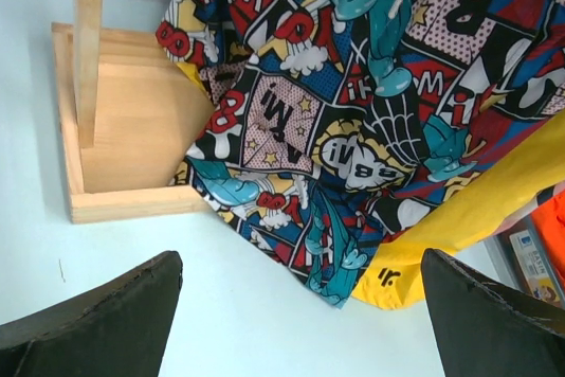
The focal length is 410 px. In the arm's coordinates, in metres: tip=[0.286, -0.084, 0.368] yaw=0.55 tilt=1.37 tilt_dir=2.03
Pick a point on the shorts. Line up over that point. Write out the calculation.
Shorts: at (386, 109)
Spot straight below the gripper: (164, 356)
Offset right in the image ≈ 0.162 m
Offset up in the image ≈ 0.230 m
Image right, in the arm's axes = (cos(yaw), sin(yaw)) = (cos(0.55), sin(0.55)) = (0.853, 0.523)
Image up, in the arm's axes = (-sin(yaw), cos(yaw)) = (-0.523, 0.853)
Move = offset right × image right + offset up × image up = 0.162 × (0.853, 0.523) + 0.230 × (-0.523, 0.853) = (0.018, 0.281) m
New position = tip + move = (0.286, -0.084) + (0.018, 0.281) = (0.304, 0.197) m
Length of the move = √(0.018² + 0.281²) = 0.282 m
Lined up already (within 0.02 m)? 0.282 ≥ 0.02, so no
